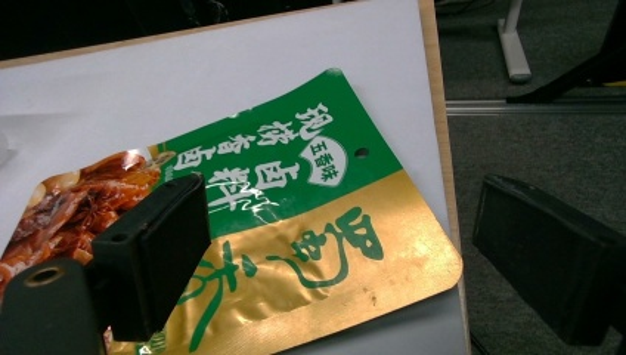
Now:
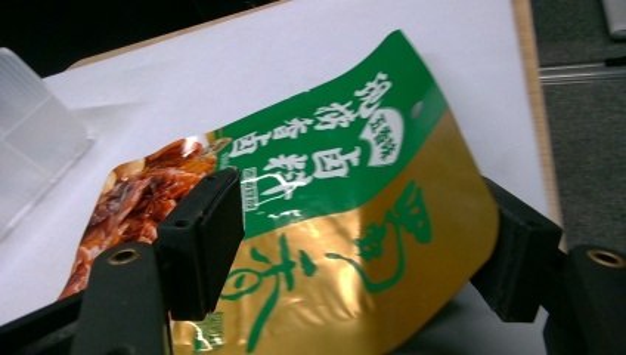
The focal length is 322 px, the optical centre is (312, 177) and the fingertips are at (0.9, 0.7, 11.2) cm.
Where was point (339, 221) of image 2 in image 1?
[279, 227]
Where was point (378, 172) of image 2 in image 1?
[319, 189]
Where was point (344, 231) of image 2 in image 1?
[284, 236]
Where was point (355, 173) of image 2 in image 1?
[293, 185]
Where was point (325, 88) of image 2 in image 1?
[266, 107]
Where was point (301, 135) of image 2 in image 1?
[245, 150]
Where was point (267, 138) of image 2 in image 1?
[212, 152]
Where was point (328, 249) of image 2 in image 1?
[268, 252]
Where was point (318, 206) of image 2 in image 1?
[259, 214]
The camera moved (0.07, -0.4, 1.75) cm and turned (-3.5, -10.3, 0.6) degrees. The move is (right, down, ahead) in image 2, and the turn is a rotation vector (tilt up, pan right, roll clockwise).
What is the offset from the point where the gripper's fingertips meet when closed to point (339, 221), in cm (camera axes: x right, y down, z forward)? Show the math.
In image 1: (279, 227)
Lens distortion: small
With the camera's turn undone = (279, 227) rotated by (3.5, 10.3, -0.6) degrees = (338, 207)
Shift in y = 207 - 221 = -14 px
Pixels from centre = 207 - 177 = 30 px
Depth = (focal length * move down - pixels from centre * move ahead) / shift = (322 * (-0.4) - 30 * 1.75) / (-14) = (-128.8 - 52.5) / (-14) = -181.3 / (-14) = 13.0 cm
Right of the camera = (x - centre x) * depth / focal length = (339 - 312) * 13.0 / 322 = 1.1 cm
Down from the camera = (y - centre y) * depth / focal length = (221 - 177) * 13.0 / 322 = 1.8 cm
From the fingertips = (right, down, depth) - fingertips = (1.1, 1.8, 13.0) - (0.9, 0.7, 11.2) = (0.2, 1.1, 1.8) cm
Between the fingers? maybe
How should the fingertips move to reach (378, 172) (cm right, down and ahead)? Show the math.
In image 1: (319, 189)
Lens distortion: small
With the camera's turn undone = (319, 189) rotated by (3.5, 10.3, -0.6) degrees = (378, 169)
Shift in y = 169 - 172 = -3 px, too small to triangulate
Depth by eye ~ 14.5 cm
Right of the camera = (x - centre x) * depth / focal length = (378 - 312) * 14.5 / 322 = 3.0 cm
Down from the camera = (y - centre y) * depth / focal length = (172 - 177) * 14.5 / 322 = -0.2 cm
From the fingertips = (right, down, depth) - fingertips = (3.0, -0.2, 14.5) - (0.9, 0.7, 11.2) = (2.1, -0.9, 3.3) cm
Between the fingers? no
